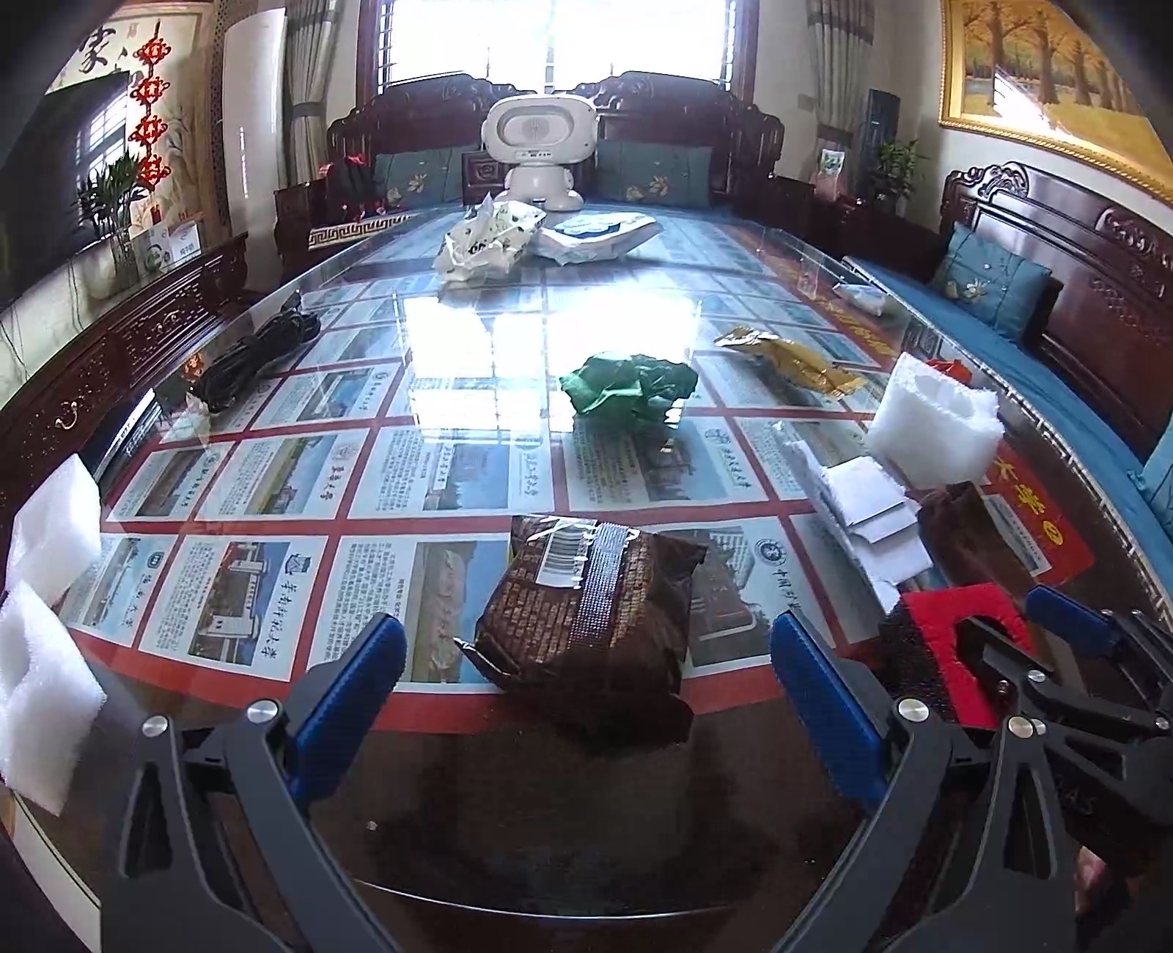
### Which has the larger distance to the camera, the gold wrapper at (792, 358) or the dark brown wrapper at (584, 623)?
gold wrapper

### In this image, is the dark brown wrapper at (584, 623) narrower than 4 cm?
No

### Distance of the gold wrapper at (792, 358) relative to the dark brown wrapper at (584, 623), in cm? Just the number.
24.9

